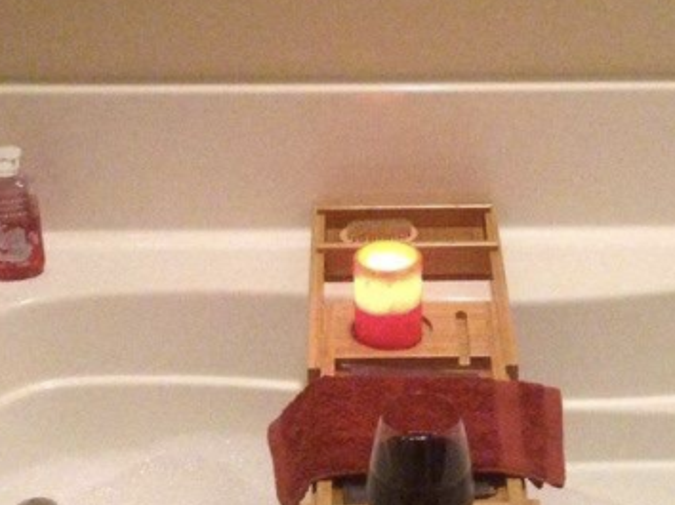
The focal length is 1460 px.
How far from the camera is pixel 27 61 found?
1.69 m

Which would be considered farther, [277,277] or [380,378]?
[277,277]

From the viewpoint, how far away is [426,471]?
1.16 meters

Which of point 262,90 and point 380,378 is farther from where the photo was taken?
point 262,90

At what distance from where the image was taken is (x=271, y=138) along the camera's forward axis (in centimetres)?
169

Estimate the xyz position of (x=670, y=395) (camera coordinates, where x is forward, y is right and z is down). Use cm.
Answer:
(170, 39, 17)

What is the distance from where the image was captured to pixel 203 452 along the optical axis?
1654 millimetres

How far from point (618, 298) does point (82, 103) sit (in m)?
0.64

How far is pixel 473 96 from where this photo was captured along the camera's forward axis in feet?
5.45

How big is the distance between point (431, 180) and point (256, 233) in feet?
0.71

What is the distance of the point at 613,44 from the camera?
1654 millimetres

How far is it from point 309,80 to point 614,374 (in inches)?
19.2

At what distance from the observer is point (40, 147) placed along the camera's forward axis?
67.2 inches

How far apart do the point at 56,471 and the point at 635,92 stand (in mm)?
773

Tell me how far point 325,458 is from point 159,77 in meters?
0.57

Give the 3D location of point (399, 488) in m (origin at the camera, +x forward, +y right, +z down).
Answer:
(1.17, 0.05, 0.19)

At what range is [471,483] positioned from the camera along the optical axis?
3.98 feet

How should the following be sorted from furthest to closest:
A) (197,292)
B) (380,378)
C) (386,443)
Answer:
(197,292), (380,378), (386,443)

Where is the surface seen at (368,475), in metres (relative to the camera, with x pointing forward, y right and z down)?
(1.22, 0.03, 0.19)

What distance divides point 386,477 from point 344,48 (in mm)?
643

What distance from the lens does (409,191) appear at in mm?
1722

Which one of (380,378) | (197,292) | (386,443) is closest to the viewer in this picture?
(386,443)

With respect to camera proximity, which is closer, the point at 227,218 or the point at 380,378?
the point at 380,378
